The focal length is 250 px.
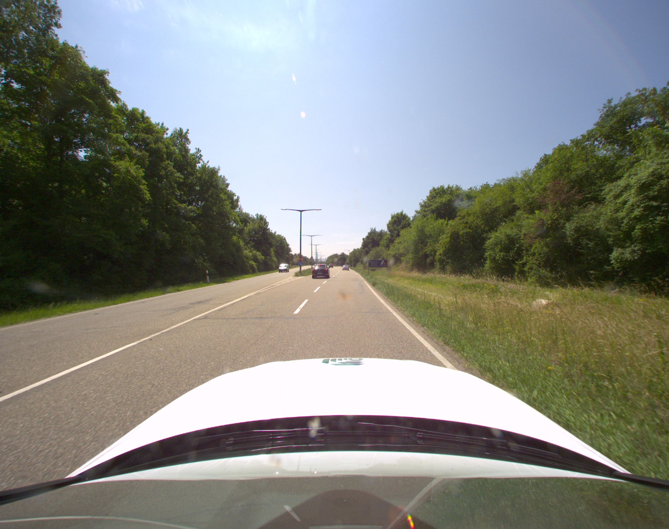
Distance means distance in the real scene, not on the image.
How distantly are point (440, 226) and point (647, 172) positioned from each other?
21.2 metres

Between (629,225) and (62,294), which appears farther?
(62,294)

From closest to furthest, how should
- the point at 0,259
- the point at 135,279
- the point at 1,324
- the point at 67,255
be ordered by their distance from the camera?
the point at 1,324
the point at 0,259
the point at 67,255
the point at 135,279

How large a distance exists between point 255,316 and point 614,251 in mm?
17011

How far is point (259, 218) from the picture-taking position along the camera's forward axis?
64.6 m

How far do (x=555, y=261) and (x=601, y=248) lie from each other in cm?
310

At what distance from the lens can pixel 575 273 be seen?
1500 cm

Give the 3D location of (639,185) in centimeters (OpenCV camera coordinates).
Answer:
(1374, -349, 1144)

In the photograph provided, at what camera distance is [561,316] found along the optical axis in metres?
4.14

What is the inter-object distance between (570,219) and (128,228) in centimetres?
2734

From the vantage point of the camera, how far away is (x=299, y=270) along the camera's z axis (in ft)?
128

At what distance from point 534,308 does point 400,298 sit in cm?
503

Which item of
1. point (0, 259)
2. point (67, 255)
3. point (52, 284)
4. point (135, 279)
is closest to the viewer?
point (0, 259)

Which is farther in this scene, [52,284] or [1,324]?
[52,284]

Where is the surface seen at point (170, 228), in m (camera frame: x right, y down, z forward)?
(-14.85, -2.96, 22.10)

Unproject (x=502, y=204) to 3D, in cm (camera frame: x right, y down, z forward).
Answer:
(1494, -525, 2294)

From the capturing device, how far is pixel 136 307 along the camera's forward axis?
32.9 ft

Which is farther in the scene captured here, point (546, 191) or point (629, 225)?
point (546, 191)

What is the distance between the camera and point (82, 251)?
14.5 meters

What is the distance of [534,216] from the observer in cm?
1665

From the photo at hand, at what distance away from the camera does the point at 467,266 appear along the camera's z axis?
79.7ft

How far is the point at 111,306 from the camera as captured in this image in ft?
34.5

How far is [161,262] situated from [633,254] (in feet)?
102
